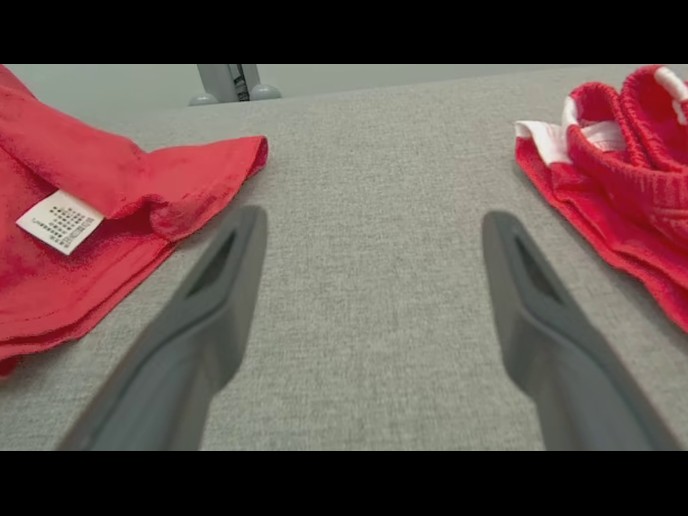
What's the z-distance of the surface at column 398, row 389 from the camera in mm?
179 mm or so.
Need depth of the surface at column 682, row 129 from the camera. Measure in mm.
Approximately 215 mm.
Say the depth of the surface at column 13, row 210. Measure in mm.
I'd say 228 mm.
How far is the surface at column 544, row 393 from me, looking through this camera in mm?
Somewhere near 77 mm.
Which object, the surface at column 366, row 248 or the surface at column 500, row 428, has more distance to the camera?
It's the surface at column 366, row 248.
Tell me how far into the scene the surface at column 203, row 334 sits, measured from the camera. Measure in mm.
It's 81 mm away.
